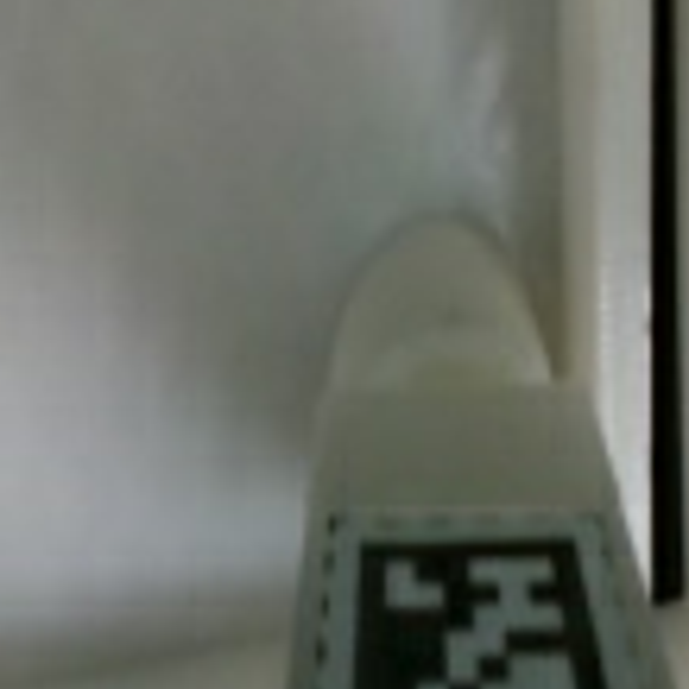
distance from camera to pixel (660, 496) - 12.2 cm
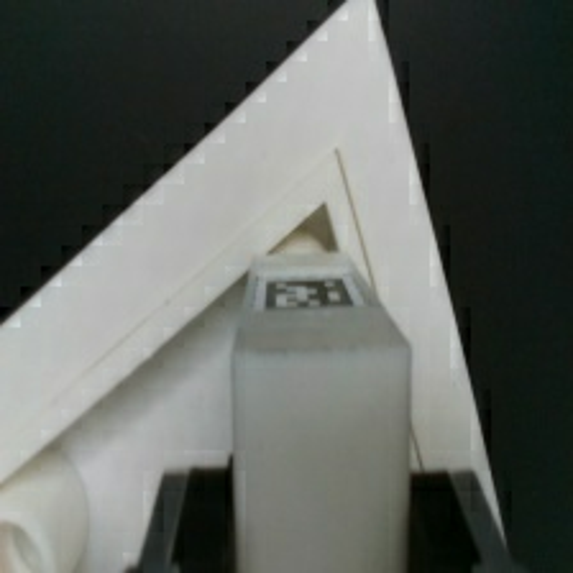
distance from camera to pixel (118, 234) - 12.8 cm
